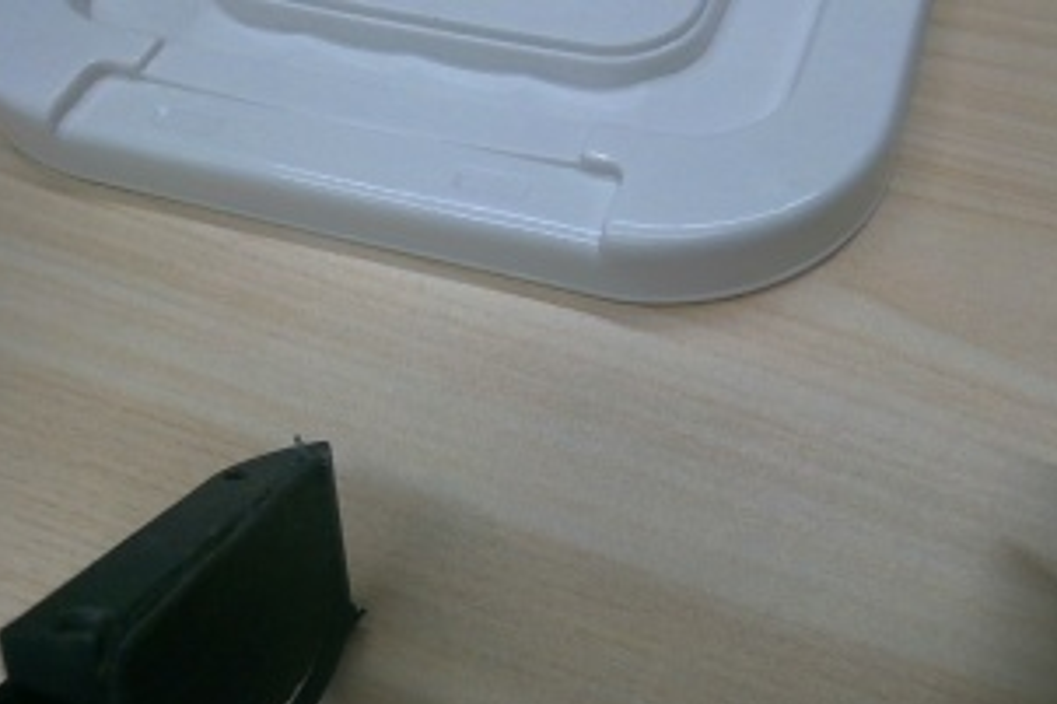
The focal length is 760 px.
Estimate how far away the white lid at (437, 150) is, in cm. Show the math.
True size: about 14.4 cm
Endpoints: (22, 150), (887, 150)
Apparent size = 887 - 22 = 865 px
Distance from the camera = focal length * true size / apparent size = 760 * 14.4 / 865 = 12.7 cm
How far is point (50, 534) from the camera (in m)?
0.10
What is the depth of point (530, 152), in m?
0.12
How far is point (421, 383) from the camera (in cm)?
11.2
